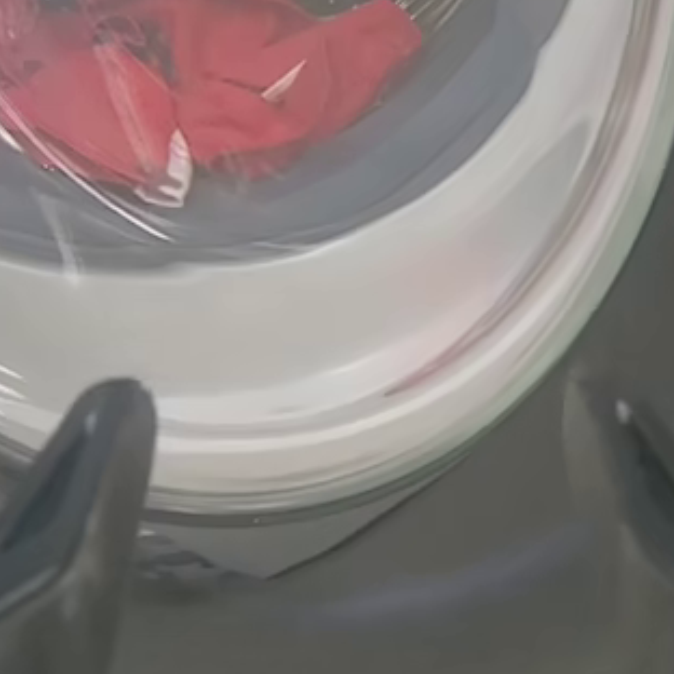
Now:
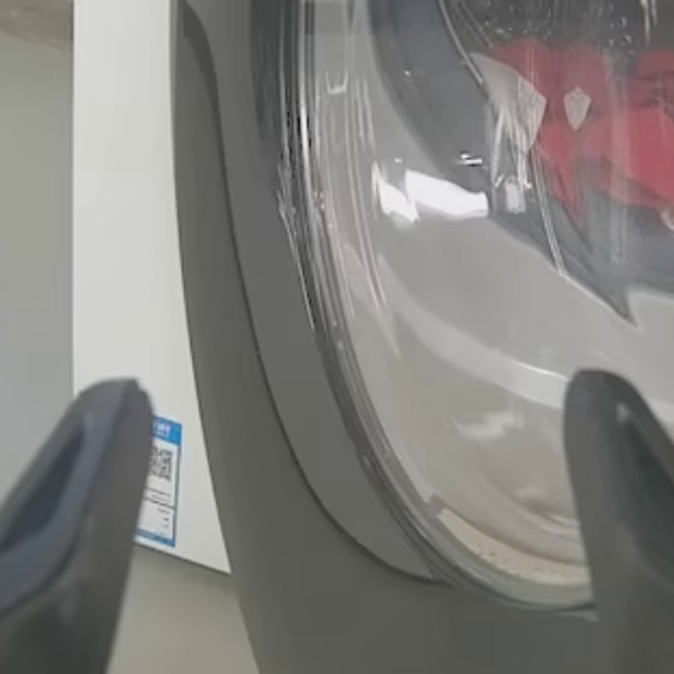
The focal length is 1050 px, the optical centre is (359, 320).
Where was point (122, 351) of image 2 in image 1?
out of view
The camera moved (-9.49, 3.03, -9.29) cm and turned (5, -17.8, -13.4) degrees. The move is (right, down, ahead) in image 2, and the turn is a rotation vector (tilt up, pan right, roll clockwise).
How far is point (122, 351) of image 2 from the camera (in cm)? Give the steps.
In image 1: out of view, so can't triangulate
Estimated depth ≈ 61.9 cm
